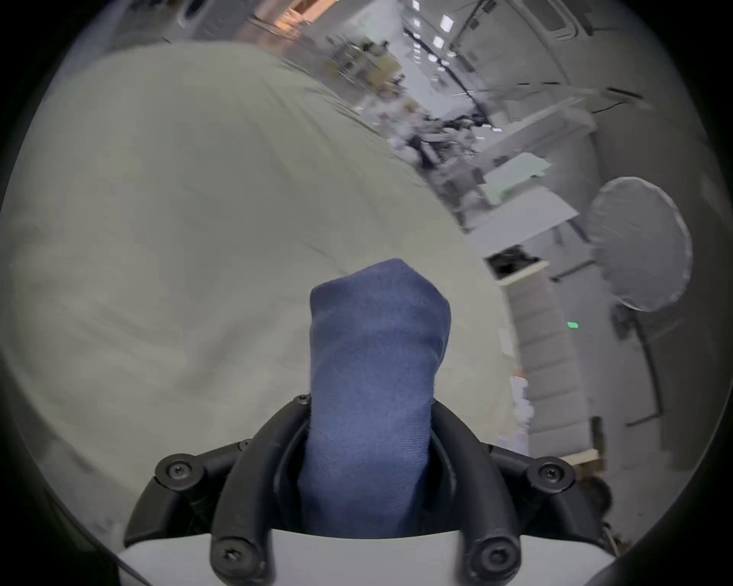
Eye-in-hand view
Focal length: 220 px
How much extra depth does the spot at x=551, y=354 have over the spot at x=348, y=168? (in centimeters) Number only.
41.4
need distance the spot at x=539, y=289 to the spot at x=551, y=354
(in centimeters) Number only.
45.6
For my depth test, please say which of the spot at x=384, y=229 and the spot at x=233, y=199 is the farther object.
spot at x=384, y=229
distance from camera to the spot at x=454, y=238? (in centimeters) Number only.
87.4
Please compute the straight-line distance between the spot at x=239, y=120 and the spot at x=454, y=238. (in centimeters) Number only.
86.4
